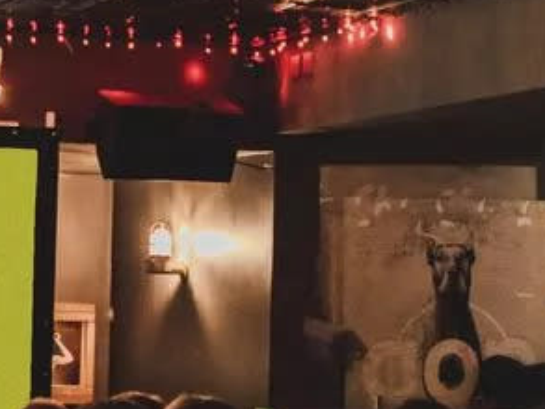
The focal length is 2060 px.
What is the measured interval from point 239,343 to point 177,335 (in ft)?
3.03

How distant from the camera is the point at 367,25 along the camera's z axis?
38.4ft

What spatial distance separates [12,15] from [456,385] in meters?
3.62

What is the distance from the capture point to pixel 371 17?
1162 centimetres

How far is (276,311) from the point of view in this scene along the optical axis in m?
12.7

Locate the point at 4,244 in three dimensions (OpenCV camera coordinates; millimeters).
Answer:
(-1413, 210, 10837)

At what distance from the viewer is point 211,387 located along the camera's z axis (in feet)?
44.5

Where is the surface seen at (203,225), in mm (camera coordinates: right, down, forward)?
(-459, 143, 13763)

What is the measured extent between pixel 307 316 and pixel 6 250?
2597 mm

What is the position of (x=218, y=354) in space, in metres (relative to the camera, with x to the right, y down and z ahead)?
(-0.35, 0.98, 13.42)

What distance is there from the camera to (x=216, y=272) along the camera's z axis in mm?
13498

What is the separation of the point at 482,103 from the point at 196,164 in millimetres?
1803

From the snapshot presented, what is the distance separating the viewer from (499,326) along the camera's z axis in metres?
13.1

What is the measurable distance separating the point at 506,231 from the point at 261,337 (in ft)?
5.69

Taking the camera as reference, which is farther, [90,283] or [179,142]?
[90,283]

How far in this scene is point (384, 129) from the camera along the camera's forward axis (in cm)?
1258

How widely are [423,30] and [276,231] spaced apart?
2.03 metres

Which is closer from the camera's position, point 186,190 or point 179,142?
point 179,142

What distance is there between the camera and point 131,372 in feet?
48.1

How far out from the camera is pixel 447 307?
13025 mm

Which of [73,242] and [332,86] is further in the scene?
[73,242]
